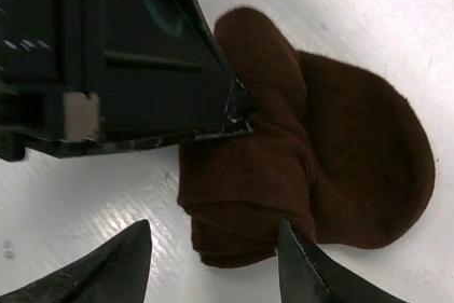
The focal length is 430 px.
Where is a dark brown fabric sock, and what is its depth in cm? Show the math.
Location: (338, 162)
Edge pixels: (233, 138), (430, 195)
Size in pixels = sqrt((430 - 233)^2 + (195 - 138)^2) = 205 px
Real size ≈ 7.9 cm
Distance = focal length * real size / size in pixels = 430 * 7.9 / 205 = 16.6 cm
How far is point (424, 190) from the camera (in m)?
0.161
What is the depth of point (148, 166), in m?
0.197
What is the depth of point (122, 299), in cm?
11.1
